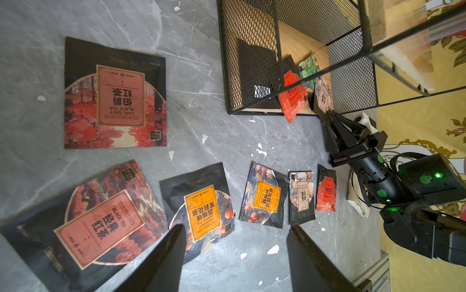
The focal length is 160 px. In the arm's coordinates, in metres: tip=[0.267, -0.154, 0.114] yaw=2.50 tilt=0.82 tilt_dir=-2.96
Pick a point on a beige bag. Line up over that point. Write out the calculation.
Beige bag: pixel (322, 97)
Going straight down, the gripper lands at: (178, 199)
Error right in the image ≈ 0.294 m
Error up in the image ≈ 0.163 m
Image right, in the arm's axes = (cos(yaw), sin(yaw)) = (cos(2.50), sin(2.50)) = (-0.801, 0.598)
Image up, in the arm's axes = (-sin(yaw), cos(yaw)) = (-0.598, -0.801)
Move = error right * image right + error up * image up = 0.294 * (-0.801, 0.598) + 0.163 * (-0.598, -0.801) = (-0.333, 0.045) m
Target = tip + move = (0.267, -0.154) + (-0.333, 0.045) = (-0.066, -0.109) m
Distance to move = sqrt((-0.333)^2 + 0.045^2) = 0.336 m
Already lined up (within 0.02 m)? 0.336 >= 0.02, so no
